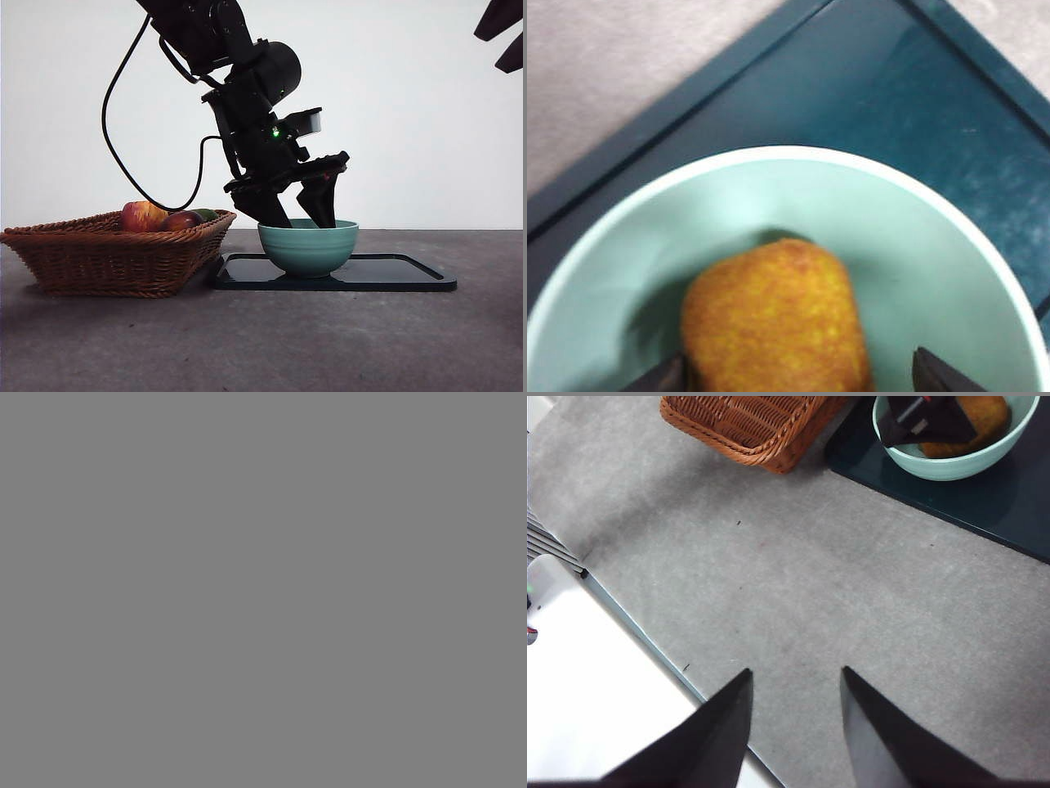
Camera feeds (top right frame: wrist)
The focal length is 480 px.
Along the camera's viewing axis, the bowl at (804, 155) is 125 mm out.
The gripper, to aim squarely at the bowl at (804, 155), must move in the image up.
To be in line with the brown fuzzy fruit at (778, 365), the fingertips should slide 7 mm left.
